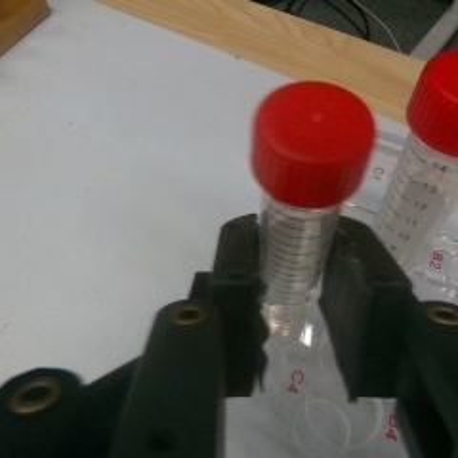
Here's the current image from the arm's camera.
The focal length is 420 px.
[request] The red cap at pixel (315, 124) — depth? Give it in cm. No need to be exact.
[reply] 5 centimeters.
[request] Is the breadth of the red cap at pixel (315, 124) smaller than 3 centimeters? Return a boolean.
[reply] True
